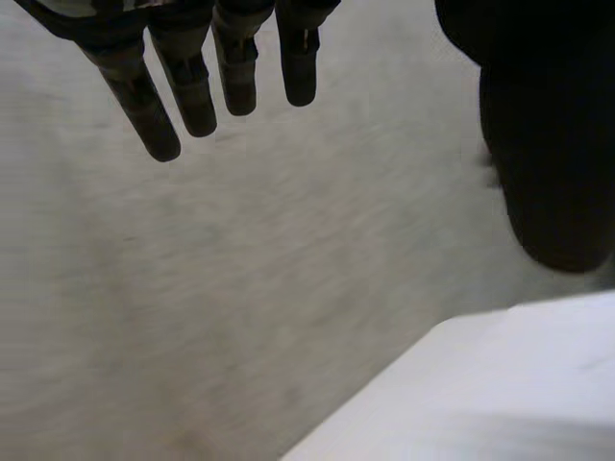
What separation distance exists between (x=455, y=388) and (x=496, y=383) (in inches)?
2.45

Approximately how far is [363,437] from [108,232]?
1.628ft

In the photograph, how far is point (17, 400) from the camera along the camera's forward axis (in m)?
0.470

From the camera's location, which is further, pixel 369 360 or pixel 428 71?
pixel 428 71

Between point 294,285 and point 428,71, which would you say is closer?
point 294,285

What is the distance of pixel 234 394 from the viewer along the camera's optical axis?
0.611 m

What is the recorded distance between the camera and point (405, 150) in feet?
3.420

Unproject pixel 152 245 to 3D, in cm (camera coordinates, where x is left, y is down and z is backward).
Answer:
(25.4, 1.9, -61.2)

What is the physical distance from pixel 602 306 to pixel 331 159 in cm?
58.0

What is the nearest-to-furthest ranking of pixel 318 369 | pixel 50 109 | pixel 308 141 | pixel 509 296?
pixel 50 109 < pixel 318 369 < pixel 308 141 < pixel 509 296

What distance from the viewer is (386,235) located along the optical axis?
2.966 feet

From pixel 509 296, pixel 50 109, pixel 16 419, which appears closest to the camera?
pixel 16 419

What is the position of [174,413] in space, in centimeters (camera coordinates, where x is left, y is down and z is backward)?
(19.9, 26.7, -55.7)

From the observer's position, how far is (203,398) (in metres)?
0.584

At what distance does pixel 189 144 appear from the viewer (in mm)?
699

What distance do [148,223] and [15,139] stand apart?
0.218m

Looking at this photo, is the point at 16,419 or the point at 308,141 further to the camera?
the point at 308,141

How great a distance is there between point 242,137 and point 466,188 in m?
0.726

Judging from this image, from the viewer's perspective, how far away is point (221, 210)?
69.4 centimetres

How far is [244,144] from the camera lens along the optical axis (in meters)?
0.765

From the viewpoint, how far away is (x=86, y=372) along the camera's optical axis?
515 millimetres

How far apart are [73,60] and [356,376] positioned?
764 mm

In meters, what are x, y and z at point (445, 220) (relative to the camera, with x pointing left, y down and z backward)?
(-0.380, -0.037, -1.045)
